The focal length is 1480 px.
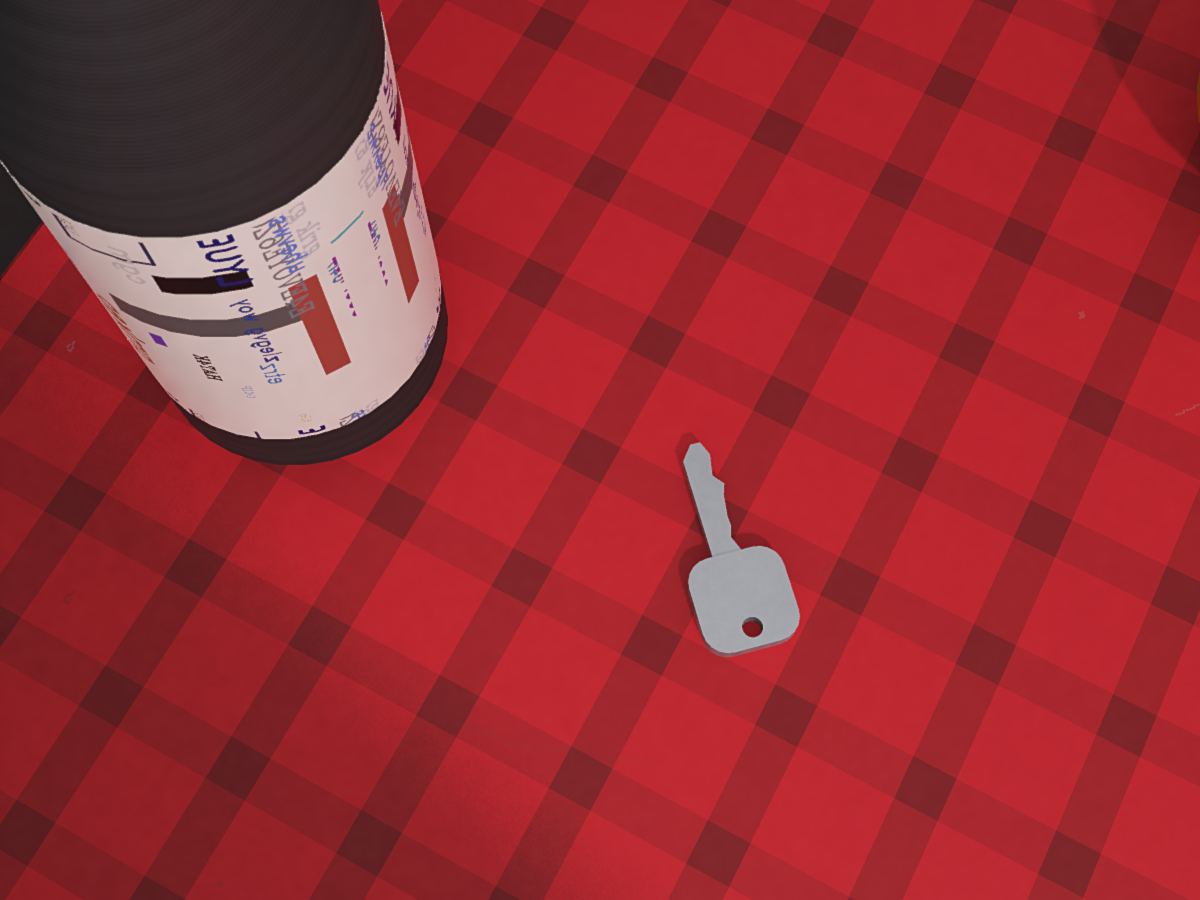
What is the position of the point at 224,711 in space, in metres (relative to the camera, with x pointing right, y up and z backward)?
(-0.071, -0.049, -0.278)

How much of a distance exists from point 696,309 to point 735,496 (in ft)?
0.136

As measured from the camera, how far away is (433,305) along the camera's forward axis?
283 mm

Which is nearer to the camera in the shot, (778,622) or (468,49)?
(778,622)

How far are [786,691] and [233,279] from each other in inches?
5.07

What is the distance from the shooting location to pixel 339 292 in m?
0.239

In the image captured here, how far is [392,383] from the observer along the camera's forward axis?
28.0cm

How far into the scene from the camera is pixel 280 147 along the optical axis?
0.649 ft

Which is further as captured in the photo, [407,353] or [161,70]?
[407,353]

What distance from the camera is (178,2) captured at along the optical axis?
18.0 centimetres

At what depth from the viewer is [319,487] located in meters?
0.294

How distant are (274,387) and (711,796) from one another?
109mm

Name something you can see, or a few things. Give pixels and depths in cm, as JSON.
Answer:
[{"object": "key", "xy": [734, 575], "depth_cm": 28.3}]

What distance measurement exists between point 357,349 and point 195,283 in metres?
0.043

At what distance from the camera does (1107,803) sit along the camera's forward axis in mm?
272

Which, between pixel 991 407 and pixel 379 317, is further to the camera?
pixel 991 407

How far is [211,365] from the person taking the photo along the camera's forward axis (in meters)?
0.249

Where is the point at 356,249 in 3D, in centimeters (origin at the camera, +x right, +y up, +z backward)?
(-3.8, 3.2, -23.3)
